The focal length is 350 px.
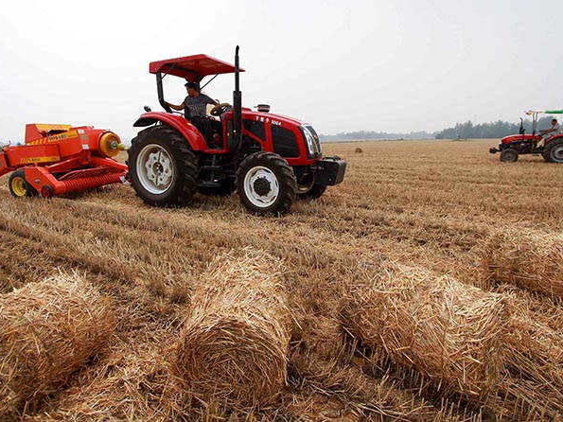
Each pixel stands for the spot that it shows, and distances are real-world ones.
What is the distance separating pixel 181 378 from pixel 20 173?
601cm

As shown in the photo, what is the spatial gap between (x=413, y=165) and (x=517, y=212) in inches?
278

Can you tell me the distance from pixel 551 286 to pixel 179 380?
272cm

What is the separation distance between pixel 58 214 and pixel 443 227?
5163mm

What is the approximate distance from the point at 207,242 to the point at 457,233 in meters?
3.01

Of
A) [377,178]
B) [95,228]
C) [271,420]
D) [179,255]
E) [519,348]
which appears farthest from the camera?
[377,178]

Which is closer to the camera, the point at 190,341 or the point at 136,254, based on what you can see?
the point at 190,341

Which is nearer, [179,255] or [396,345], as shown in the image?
[396,345]

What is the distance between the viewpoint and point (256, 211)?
5012 millimetres

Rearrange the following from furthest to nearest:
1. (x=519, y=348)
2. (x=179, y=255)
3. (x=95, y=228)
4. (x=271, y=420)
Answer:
(x=95, y=228) > (x=179, y=255) > (x=519, y=348) > (x=271, y=420)

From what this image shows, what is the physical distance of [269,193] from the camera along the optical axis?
4.94 metres

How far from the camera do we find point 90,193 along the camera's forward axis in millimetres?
6681

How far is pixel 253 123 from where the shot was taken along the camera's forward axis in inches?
212

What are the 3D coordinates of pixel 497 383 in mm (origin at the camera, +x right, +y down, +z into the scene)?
(1121, 896, 1740)

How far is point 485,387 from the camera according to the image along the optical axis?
1676 millimetres

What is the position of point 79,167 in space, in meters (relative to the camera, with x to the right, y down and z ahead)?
(-3.73, -0.82, 6.61)

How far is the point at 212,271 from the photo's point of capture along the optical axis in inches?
86.7

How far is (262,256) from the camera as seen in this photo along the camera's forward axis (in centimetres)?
239

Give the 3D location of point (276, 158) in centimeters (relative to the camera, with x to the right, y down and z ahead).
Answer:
(-6, -72, 475)

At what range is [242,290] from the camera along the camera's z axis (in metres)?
1.90

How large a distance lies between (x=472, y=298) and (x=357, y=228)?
254 centimetres

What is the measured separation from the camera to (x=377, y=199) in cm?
613

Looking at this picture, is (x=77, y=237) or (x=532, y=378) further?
(x=77, y=237)
